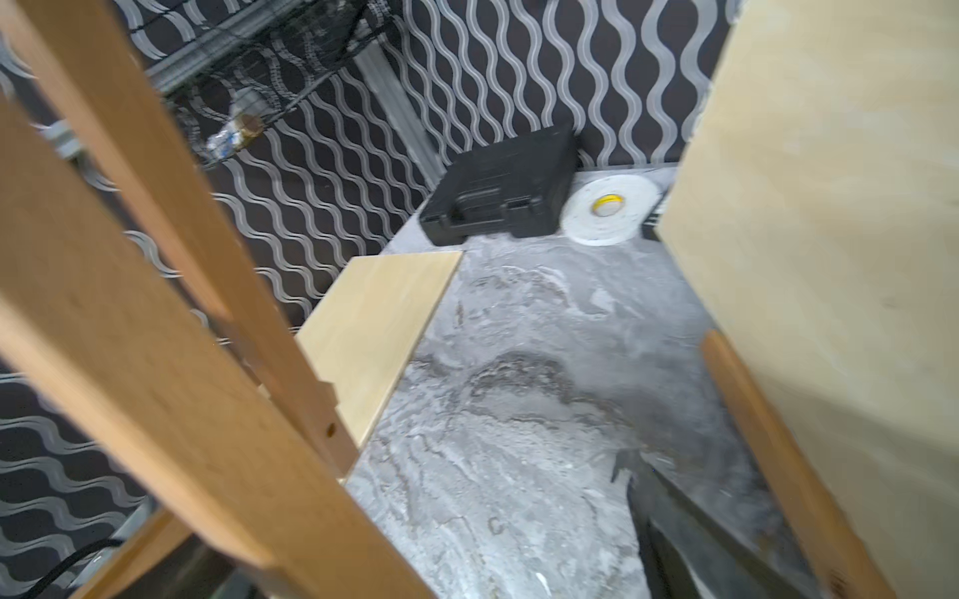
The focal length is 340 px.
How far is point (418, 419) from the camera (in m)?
0.387
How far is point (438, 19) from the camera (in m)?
0.545
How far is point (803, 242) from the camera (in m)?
0.178
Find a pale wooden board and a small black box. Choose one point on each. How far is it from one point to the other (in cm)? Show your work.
Pale wooden board: pixel (361, 333), depth ≈ 54.2 cm
Small black box: pixel (504, 185), depth ≈ 49.8 cm
Offset across the image ≈ 30.7 cm
Depth offset = 54.2 - 49.8 = 4.4 cm
Total distance = √(offset across the image² + depth offset²) = √(30.7² + 4.4²) = 31.0 cm
